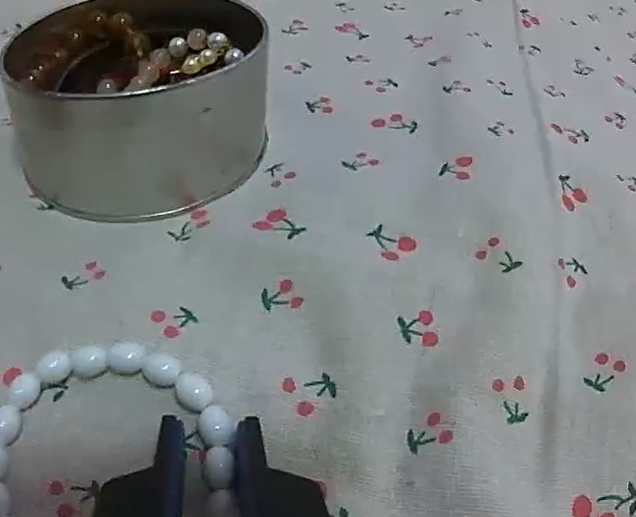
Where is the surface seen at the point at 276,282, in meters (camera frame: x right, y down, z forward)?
(-0.011, 0.007, 0.148)

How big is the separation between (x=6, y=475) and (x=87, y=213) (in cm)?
8.9

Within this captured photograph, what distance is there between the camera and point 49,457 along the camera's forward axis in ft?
0.359

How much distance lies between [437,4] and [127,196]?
0.705 ft

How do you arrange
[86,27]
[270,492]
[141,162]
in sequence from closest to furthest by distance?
1. [270,492]
2. [141,162]
3. [86,27]

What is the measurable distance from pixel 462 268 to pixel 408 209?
0.090 feet

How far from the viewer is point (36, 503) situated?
0.335ft

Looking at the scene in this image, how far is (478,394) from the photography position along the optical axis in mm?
126

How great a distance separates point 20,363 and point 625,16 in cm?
38.2

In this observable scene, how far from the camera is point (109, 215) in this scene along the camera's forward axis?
164 millimetres

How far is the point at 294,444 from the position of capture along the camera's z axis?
4.60 inches

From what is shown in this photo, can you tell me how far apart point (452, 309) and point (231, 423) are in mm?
66

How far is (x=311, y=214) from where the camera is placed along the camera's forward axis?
16.6cm

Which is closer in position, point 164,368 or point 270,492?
point 270,492

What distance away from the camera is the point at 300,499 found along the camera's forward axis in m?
0.088

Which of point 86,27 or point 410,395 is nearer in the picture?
point 410,395

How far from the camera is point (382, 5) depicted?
0.910 feet

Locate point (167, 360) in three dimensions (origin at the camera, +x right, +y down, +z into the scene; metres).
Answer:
(-0.036, 0.025, 0.126)

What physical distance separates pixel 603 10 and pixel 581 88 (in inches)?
4.77

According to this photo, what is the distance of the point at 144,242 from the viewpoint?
15.7cm

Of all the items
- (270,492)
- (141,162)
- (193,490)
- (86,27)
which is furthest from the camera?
(86,27)

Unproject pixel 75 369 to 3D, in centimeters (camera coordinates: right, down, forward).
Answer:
(-6.1, 2.8, 12.4)

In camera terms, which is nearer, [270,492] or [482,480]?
[270,492]
